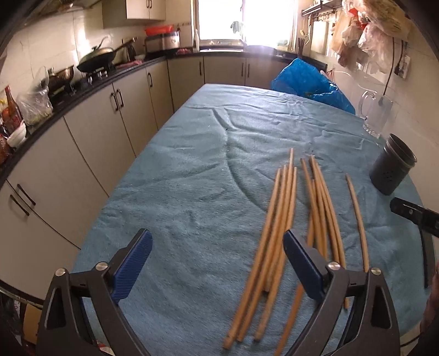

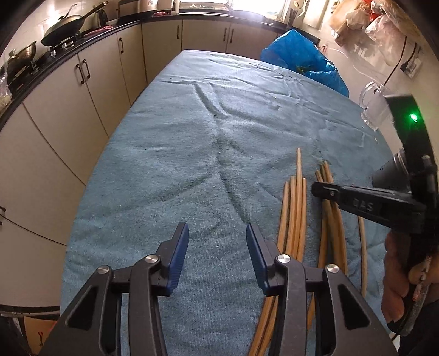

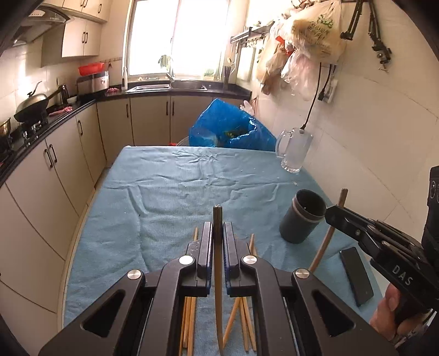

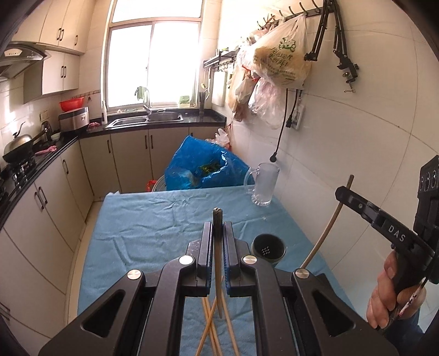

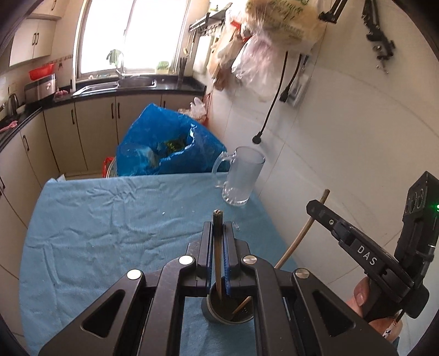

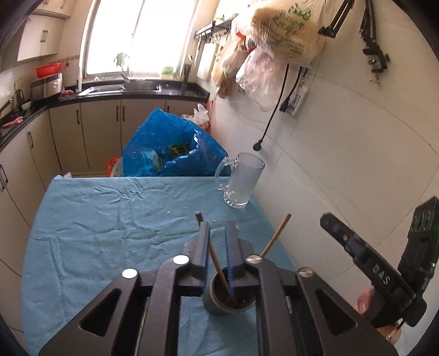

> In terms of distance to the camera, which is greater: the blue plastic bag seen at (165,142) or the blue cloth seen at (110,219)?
The blue plastic bag
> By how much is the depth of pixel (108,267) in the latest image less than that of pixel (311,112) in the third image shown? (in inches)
16.1 inches
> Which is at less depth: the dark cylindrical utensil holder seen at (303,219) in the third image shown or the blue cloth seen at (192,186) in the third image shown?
The dark cylindrical utensil holder
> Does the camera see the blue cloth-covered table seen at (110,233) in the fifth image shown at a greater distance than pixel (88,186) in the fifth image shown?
No
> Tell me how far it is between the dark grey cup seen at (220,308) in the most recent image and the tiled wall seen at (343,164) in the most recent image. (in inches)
About 17.2 inches
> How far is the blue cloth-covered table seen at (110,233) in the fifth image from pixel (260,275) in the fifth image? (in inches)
About 14.6 inches
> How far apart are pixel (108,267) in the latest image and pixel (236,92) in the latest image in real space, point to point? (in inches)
About 37.8 inches
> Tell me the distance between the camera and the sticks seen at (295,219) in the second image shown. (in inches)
About 6.6 inches
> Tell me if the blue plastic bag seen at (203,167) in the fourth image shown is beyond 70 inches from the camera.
No
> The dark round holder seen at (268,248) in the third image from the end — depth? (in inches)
About 15.4 inches
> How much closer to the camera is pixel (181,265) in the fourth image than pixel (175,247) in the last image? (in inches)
11.0 inches
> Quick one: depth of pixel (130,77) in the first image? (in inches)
About 33.7 inches
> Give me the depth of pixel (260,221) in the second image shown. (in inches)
About 6.5 inches
